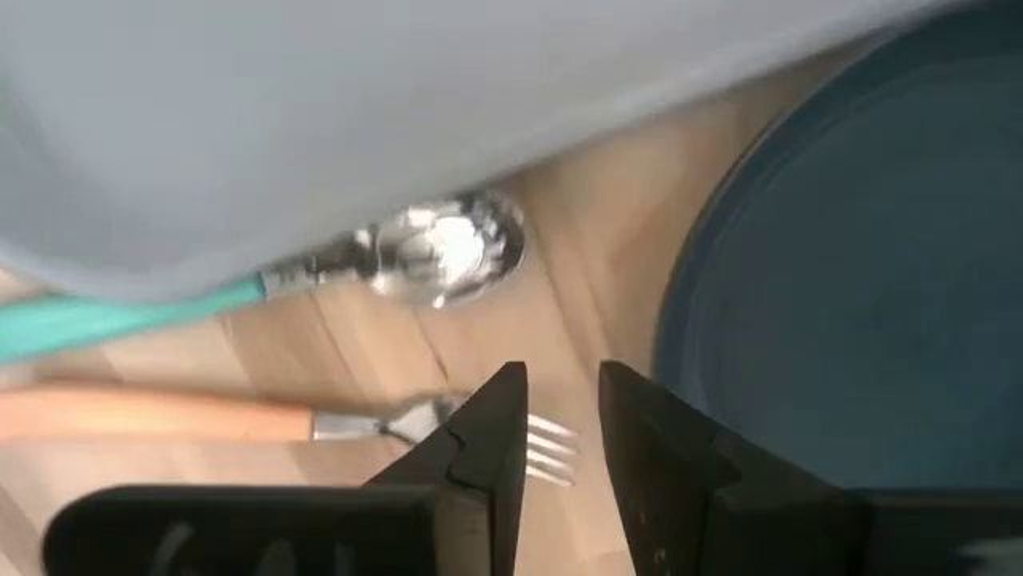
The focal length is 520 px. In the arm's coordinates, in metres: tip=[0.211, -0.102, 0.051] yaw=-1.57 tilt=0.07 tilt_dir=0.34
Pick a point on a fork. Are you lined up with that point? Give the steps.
Fork: pixel (384, 423)
Spot straight below the gripper: (550, 288)
Error right in the image ≈ -0.059 m
Error up in the image ≈ -0.052 m
Image right, in the arm's axes = (cos(yaw), sin(yaw)) = (cos(-1.57), sin(-1.57)) = (0.001, -1.000)
Image up, in the arm's axes = (-sin(yaw), cos(yaw)) = (1.000, 0.001)
Move = error right × image right + error up × image up = -0.059 × (0.001, -1.000) + (-0.052) × (1.000, 0.001) = (-0.052, 0.059) m
Goal = tip + move = (0.211, -0.102) + (-0.052, 0.059) = (0.159, -0.043) m
Length of the move = √((-0.052)² + 0.059²) = 0.079 m
Lined up (within 0.02 m)? 0.079 ≥ 0.02, so no
